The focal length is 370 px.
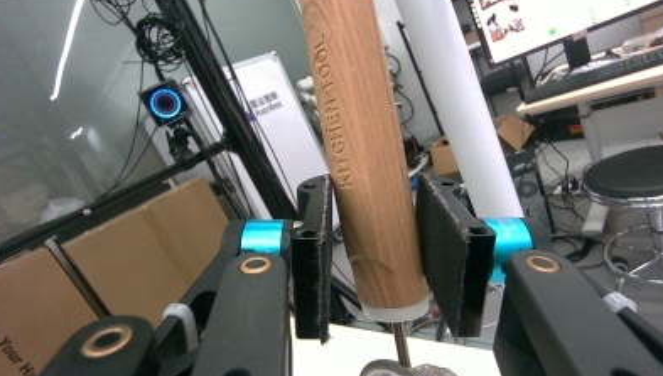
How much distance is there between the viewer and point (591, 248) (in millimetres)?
1404

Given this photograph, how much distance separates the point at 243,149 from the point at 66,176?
1.52m

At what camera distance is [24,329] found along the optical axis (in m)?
1.55

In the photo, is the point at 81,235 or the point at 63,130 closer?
the point at 81,235

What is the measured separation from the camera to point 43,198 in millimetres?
2187

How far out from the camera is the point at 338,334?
1.992 feet

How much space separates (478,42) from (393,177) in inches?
119.14

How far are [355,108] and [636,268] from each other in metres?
1.47

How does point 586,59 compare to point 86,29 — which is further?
point 86,29

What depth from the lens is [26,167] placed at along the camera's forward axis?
2.15 metres

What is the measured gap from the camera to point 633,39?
1.45 metres

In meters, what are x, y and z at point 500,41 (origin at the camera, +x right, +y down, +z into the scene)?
(0.707, -0.615, 1.521)

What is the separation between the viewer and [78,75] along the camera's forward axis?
2.35 m

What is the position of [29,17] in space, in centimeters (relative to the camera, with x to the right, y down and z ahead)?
(-181.7, -102.6, 222.9)

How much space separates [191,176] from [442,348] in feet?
6.50

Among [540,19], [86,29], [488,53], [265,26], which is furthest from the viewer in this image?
[265,26]

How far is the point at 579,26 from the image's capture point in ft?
4.37

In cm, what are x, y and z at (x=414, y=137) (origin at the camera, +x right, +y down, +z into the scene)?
(76.2, -46.6, 336.7)

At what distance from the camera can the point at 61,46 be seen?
231.3 cm

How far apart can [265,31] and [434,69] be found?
3184mm

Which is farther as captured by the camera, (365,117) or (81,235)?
(81,235)

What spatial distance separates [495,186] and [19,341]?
206.2 centimetres

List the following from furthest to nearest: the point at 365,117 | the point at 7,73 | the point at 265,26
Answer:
1. the point at 265,26
2. the point at 7,73
3. the point at 365,117
